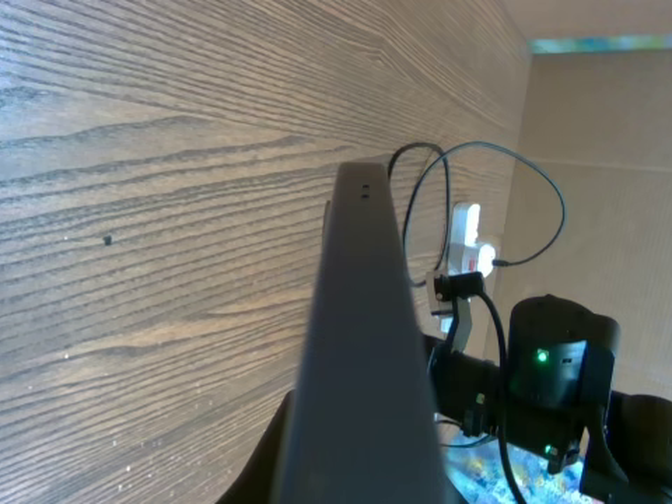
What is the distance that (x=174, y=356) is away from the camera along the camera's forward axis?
0.906ft

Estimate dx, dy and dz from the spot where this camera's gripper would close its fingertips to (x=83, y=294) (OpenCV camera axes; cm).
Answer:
(-12.1, -1.3, 12.5)

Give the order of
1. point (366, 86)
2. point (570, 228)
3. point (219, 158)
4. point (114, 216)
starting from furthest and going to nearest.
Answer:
point (570, 228) > point (366, 86) > point (219, 158) > point (114, 216)

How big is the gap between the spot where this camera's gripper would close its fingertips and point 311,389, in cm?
3.5

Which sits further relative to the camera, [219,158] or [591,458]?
[591,458]

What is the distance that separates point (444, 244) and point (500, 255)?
0.382 m

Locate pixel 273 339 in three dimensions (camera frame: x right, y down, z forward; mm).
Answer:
(-49, 69, 358)

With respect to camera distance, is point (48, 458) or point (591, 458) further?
point (591, 458)

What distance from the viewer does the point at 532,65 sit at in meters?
0.938

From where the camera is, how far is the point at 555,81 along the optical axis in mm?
921

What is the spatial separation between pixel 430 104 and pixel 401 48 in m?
0.102

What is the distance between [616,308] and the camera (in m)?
0.889

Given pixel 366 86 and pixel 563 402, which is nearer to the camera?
pixel 563 402

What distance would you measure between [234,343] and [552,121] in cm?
85.8

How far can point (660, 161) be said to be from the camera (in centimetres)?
83.8

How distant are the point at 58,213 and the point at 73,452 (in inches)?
4.92

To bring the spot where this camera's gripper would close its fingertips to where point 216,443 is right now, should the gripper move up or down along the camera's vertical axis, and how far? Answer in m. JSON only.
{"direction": "down", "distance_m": 0.103}

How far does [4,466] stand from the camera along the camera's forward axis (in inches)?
7.97

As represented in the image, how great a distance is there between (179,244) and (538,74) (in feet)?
2.995

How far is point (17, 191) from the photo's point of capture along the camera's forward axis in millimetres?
188

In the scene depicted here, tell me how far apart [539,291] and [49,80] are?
958 mm

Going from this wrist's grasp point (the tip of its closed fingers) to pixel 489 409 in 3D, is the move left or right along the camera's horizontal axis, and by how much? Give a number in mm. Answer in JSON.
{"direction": "right", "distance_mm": 123}

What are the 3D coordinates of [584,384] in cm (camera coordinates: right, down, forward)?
(17.0, 9.1, 31.3)

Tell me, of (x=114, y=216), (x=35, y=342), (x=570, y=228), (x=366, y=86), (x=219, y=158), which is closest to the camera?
(x=35, y=342)

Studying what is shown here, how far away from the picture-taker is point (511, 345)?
33.0cm

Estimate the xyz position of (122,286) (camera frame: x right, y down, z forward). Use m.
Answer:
(-0.113, 0.018, 0.238)

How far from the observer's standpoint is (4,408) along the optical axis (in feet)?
0.650
